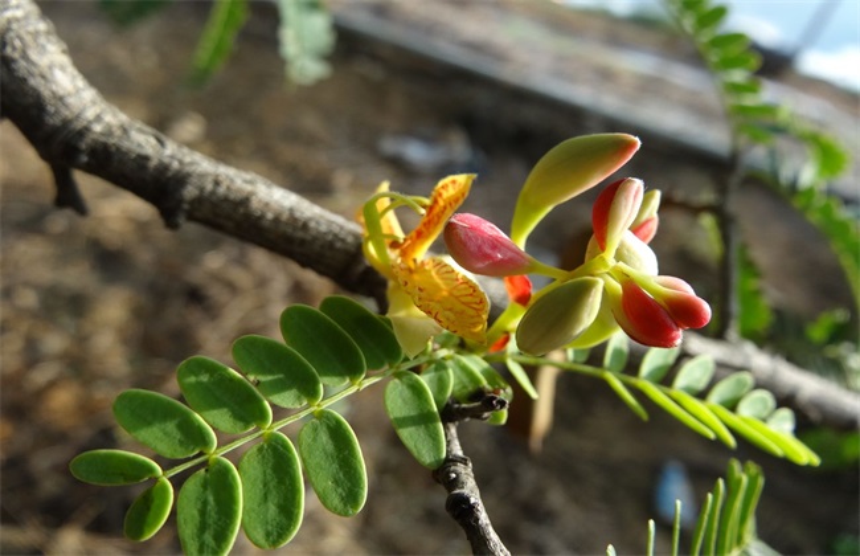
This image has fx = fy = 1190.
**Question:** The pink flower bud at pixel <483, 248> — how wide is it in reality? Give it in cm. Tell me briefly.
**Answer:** 0.6 centimetres

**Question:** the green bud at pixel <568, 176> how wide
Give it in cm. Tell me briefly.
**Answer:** 0.6 centimetres

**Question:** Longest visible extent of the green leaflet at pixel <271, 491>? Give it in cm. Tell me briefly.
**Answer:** Around 1.3 centimetres, longest side.

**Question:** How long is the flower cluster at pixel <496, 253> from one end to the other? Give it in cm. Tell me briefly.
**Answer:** close to 4.0 centimetres

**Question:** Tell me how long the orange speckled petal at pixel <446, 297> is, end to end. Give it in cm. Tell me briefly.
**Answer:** Around 1.3 centimetres long.

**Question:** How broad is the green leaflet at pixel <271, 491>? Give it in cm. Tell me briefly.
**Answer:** About 0.7 centimetres.

